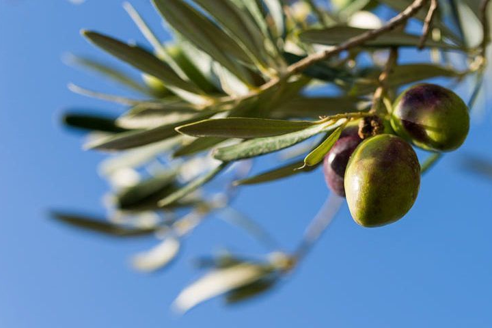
Q: Would the ripening olive at (382, 180) make it through a 3 centimeters-wide passage? (yes/no)
A: Yes
Q: The ripening olive at (382, 180) or the olive leaf at (376, 42): which one is nearer the camera?
A: ripening olive
Q: What's the camera depth reading for the purple olive at (340, 159), in centimeters? Just the number.
A: 25.7
